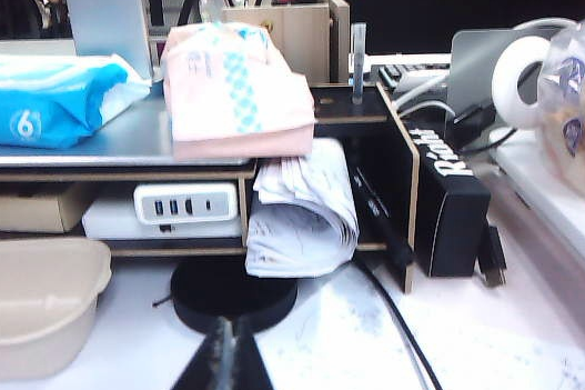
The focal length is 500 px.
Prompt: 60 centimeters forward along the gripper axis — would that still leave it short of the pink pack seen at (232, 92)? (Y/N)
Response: N

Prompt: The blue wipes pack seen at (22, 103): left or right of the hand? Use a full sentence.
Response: Aligning the TCP with the blue wipes pack seen at (22, 103) requires a shift to the left.

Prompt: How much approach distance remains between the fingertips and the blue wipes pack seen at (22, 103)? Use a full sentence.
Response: Along the tool axis, the blue wipes pack seen at (22, 103) sits beyond the tool tip by 26.7 centimeters.

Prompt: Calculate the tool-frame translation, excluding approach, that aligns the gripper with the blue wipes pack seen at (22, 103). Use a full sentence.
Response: The alignment correction needed for the blue wipes pack seen at (22, 103) in the gripper frame is 19.1 centimeters left and 10.1 centimeters down.

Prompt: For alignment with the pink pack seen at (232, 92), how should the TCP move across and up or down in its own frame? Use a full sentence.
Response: To center the pink pack seen at (232, 92) on the tool axis, the gripper moves 3.3 centimeters left and 8.8 centimeters down.

